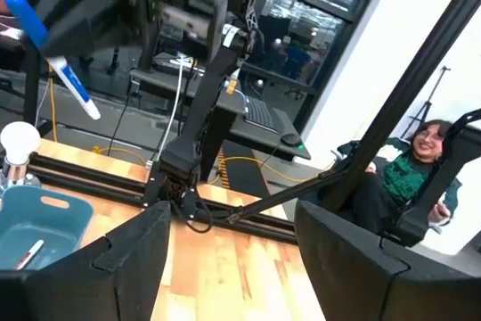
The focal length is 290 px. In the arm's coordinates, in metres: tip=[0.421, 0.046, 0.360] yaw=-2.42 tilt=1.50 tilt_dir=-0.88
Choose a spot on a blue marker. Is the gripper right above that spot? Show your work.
Blue marker: pixel (35, 26)
Going straight down, the gripper lands: below the image
Offset right in the image ≈ -0.142 m
Offset up in the image ≈ 0.121 m
Image right, in the arm's axes = (cos(yaw), sin(yaw)) = (cos(-2.42), sin(-2.42)) = (-0.751, -0.661)
Image up, in the arm's axes = (-sin(yaw), cos(yaw)) = (0.661, -0.751)
Move = offset right × image right + offset up × image up = -0.142 × (-0.751, -0.661) + 0.121 × (0.661, -0.751) = (0.187, 0.003) m
Target = tip + move = (0.421, 0.046) + (0.187, 0.003) = (0.608, 0.049) m
Distance to move = √(0.187² + 0.003²) = 0.187 m
Lined up (within 0.02 m)? 0.187 ≥ 0.02, so no
